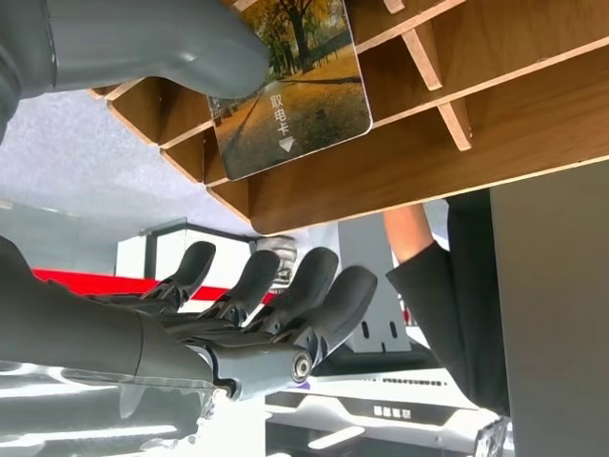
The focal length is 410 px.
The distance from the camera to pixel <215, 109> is 12.9 cm.
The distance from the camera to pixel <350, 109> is 10.9 cm.
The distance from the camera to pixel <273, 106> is 12.0 cm.
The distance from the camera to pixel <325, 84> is 11.1 cm.
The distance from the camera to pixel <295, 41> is 11.2 cm.
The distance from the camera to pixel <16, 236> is 279.3 cm.
